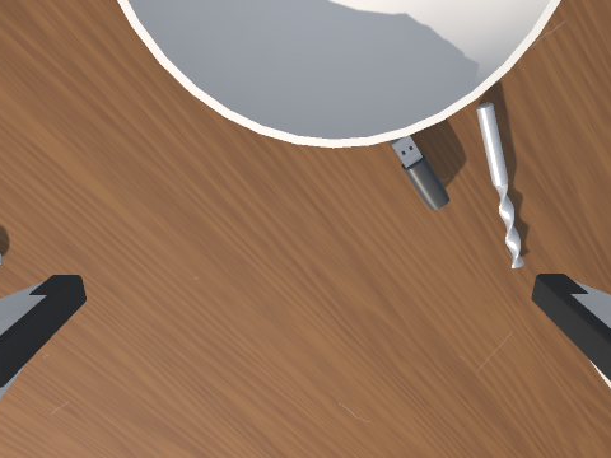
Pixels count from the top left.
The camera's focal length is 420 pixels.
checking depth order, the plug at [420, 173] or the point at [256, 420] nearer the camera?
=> the plug at [420, 173]
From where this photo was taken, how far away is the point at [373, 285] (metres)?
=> 0.208 m
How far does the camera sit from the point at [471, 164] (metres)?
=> 0.185 m
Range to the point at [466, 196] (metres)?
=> 0.190 m
